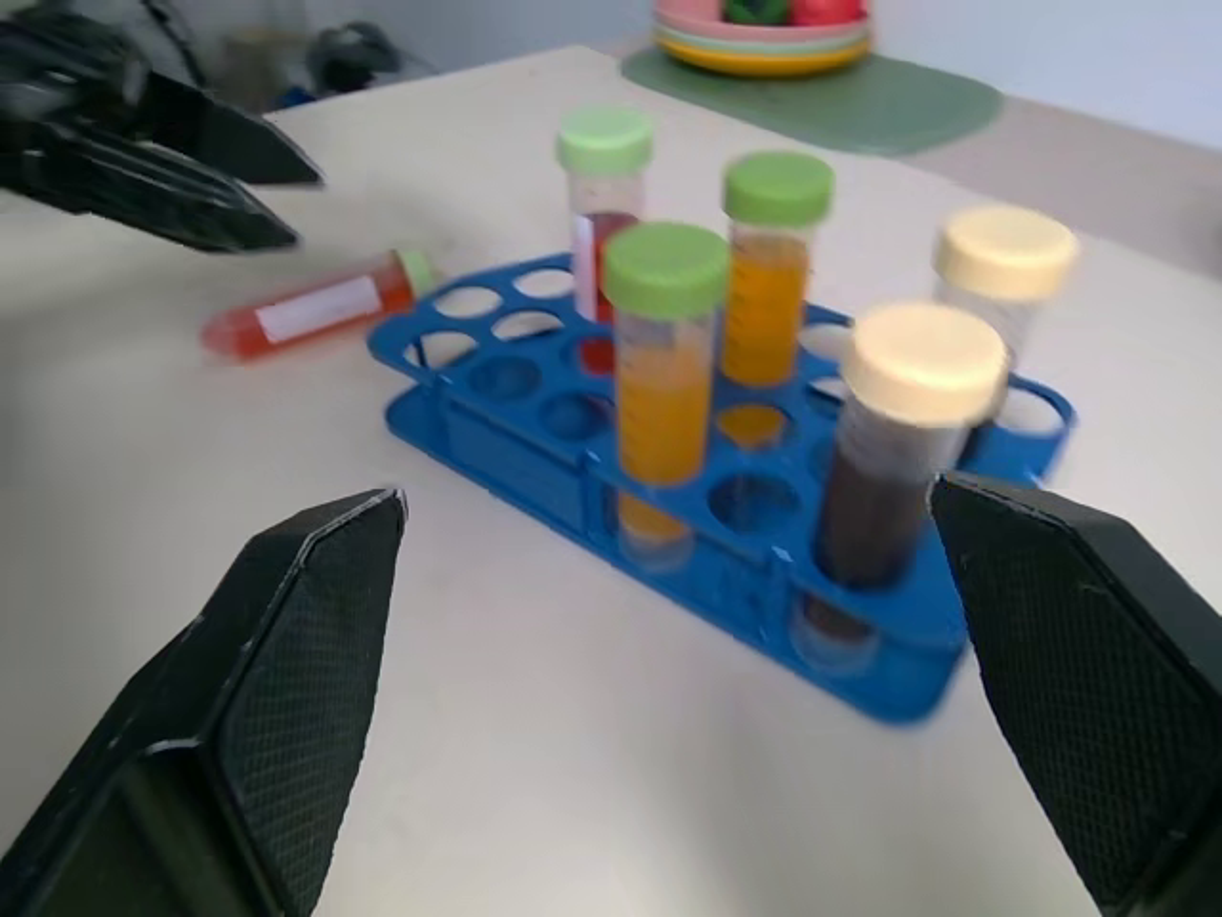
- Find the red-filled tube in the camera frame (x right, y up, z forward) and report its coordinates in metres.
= (-0.165, 0.059, 0.351)
